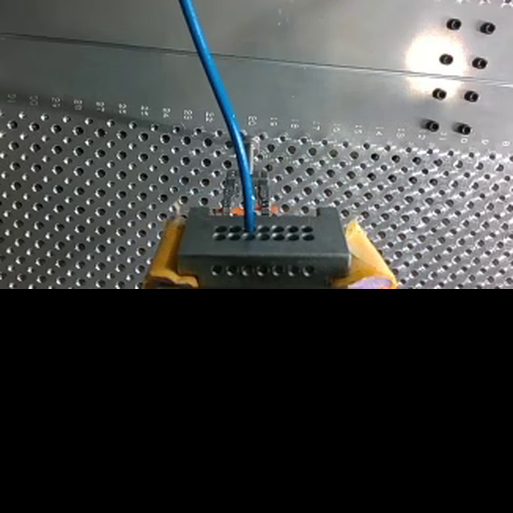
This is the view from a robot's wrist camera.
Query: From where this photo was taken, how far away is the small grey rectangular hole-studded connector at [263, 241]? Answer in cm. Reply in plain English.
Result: About 11.3 cm.
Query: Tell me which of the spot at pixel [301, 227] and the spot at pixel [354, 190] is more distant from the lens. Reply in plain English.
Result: The spot at pixel [354, 190] is further.
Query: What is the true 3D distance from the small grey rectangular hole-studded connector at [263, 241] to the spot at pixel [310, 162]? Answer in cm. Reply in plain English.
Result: ~34.3 cm
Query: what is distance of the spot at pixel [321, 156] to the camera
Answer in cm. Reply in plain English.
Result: Maybe 45.1 cm.
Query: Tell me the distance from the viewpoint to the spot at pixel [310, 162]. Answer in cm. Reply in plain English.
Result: It's roughly 45.3 cm from the lens.
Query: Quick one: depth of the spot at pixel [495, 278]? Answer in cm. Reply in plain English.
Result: I'd estimate 48.6 cm.
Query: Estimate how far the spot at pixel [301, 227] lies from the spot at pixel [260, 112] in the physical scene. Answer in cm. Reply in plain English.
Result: Straight line: 32.6 cm.
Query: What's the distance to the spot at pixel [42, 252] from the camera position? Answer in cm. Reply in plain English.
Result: I'd estimate 47.3 cm.
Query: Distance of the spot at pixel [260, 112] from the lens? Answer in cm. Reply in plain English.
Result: It's 44.0 cm away.
